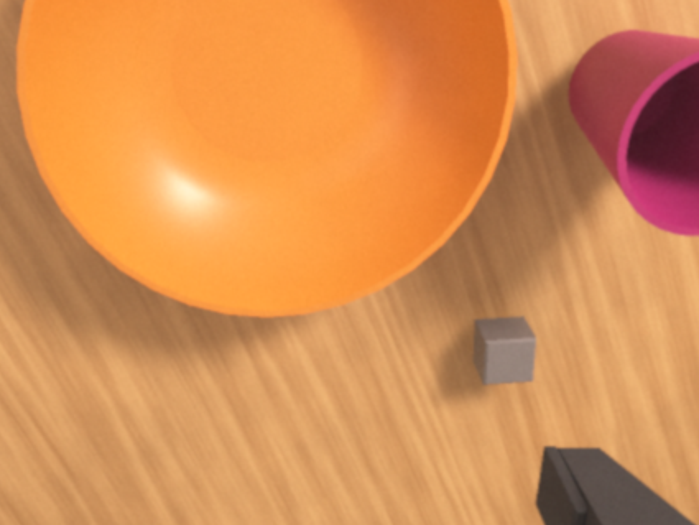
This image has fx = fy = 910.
What's the spacing between the jaw tips and the cup?
a) 0.750 m b) 0.319 m c) 0.208 m d) 0.489 m

b) 0.319 m

Which way and how far, horizontally and vertically, to line the fingers up with the bowl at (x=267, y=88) in metres?

Right 0.009 m, then up 0.002 m.

In which direction and by how much should the end effector translate sideways to align with the block?
a) left 0.119 m b) right 0.119 m

b) right 0.119 m

What advance is still needed to bring the fingertips level with the block?
a) 0.122 m b) 0.057 m c) 0.561 m d) 0.262 m

d) 0.262 m

if the hand moves 0.45 m straight ahead, does it still fall short of the spot at (x=337, y=404)
a) Yes b) No

b) No

Left of the end effector or right of it, where's the spot at (x=337, y=404)?
a) right b) left

a) right

Could you tell me how far to the left or right the spot at (x=37, y=354) is from the fingers?
a) right 0.104 m b) left 0.104 m

b) left 0.104 m

